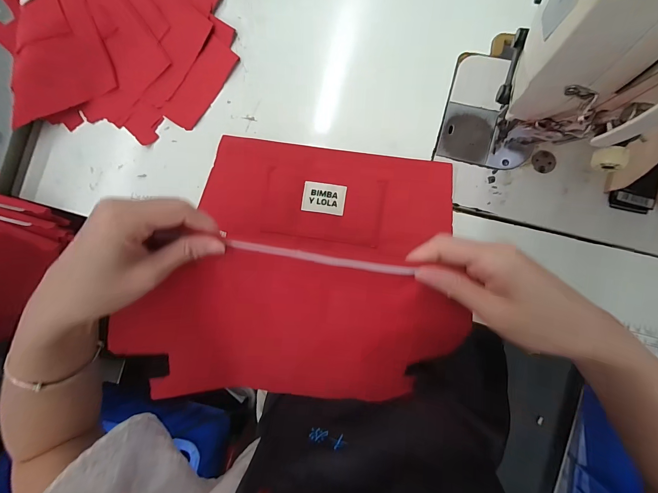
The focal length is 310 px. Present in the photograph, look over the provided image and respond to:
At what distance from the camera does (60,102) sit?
0.376 metres

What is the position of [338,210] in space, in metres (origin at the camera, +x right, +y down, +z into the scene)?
(0.011, -0.041, 0.343)

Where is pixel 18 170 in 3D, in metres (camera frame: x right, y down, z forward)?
(-0.393, -0.096, 0.387)

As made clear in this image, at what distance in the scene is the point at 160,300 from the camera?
23.4cm

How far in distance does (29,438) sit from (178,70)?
16.21 inches

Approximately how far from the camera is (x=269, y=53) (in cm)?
38.0

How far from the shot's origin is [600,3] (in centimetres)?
14.1

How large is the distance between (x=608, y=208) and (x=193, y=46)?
0.509 m

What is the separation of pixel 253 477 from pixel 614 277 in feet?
1.316

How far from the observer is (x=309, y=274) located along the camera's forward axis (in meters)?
0.249

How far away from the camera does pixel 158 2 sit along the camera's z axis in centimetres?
37.2

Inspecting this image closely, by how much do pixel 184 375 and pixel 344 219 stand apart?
0.218 metres

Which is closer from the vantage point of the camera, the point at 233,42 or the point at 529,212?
the point at 529,212

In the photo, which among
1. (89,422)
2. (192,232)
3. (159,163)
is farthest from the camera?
(159,163)

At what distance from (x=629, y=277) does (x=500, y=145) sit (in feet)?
0.629

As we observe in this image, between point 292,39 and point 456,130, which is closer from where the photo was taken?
point 456,130

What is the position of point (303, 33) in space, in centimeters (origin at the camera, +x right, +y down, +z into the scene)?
(-3.3, -27.3, 39.1)

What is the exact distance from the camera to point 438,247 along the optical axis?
0.211 m

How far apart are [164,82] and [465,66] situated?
35.9 centimetres

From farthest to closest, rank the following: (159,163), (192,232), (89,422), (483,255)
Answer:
1. (159,163)
2. (89,422)
3. (192,232)
4. (483,255)

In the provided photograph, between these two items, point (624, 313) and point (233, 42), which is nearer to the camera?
point (624, 313)

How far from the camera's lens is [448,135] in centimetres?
34.1

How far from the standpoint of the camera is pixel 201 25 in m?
0.375
